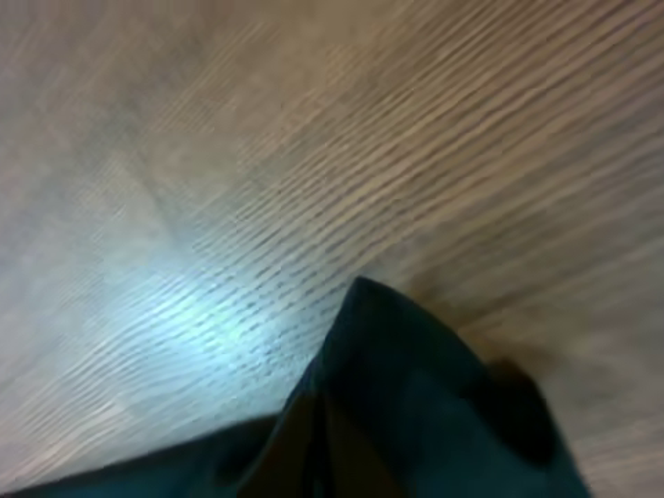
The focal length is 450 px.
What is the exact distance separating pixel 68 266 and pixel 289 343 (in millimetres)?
118

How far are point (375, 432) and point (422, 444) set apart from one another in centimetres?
1.6

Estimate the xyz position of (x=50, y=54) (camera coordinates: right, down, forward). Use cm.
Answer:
(-12.4, -8.5, 19.2)

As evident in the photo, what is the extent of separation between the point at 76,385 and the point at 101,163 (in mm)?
108

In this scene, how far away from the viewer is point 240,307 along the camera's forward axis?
0.557 feet

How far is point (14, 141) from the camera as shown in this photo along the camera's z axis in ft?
0.682

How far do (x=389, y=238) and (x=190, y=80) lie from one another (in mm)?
95

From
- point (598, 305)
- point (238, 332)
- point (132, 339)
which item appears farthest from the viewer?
point (132, 339)

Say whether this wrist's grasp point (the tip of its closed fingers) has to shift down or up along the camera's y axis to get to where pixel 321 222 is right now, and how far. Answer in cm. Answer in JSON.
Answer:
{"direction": "up", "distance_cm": 4.4}

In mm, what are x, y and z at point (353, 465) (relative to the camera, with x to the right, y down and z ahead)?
(3, 30, 61)

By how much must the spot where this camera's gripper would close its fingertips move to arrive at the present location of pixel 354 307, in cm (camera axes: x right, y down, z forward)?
(1.0, -1.5, 5.6)

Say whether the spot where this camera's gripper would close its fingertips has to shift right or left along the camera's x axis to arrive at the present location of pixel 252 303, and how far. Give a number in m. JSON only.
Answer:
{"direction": "left", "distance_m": 0.027}

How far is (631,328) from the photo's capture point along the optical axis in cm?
12.1

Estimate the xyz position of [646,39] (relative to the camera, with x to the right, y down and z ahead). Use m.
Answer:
(0.078, -0.052, 0.112)

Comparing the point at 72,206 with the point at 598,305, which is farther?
the point at 72,206

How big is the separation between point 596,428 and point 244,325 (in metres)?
0.118

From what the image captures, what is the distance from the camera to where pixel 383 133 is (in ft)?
0.459

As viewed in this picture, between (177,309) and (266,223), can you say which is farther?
(177,309)

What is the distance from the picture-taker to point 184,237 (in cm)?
17.6

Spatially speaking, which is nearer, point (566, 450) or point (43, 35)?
point (566, 450)

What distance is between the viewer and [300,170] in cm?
15.3

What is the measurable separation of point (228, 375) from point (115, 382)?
6.5cm

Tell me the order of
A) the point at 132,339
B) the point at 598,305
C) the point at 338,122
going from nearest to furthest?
the point at 598,305 → the point at 338,122 → the point at 132,339

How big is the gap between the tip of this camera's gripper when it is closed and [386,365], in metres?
0.060

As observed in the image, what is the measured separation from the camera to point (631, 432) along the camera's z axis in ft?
0.408

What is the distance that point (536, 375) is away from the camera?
0.132m

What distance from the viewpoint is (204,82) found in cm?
16.3
